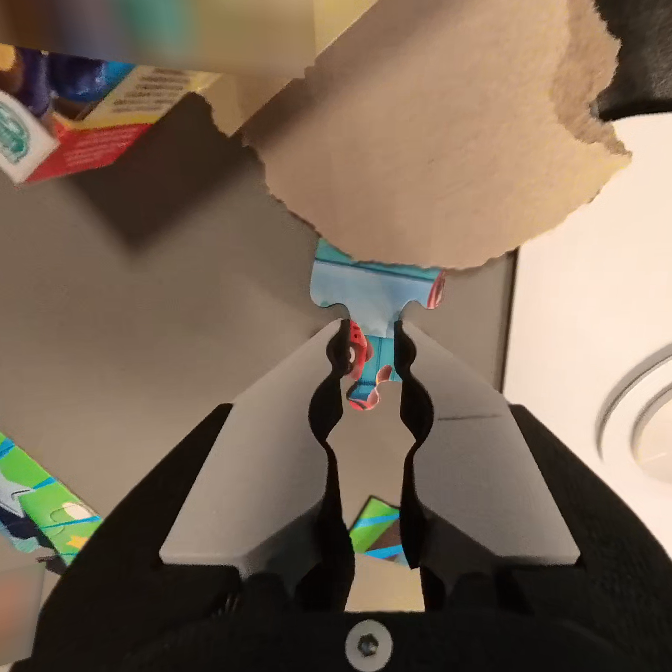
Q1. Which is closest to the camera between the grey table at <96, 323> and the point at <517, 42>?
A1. point at <517, 42>

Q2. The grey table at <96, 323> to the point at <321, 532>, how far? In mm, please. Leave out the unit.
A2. 134

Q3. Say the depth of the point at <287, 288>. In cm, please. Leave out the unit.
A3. 15.1

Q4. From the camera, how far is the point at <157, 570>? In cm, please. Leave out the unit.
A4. 6.3

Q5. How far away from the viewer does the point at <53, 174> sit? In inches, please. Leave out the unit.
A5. 4.5

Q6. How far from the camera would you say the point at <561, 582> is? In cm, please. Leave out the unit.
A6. 5.5

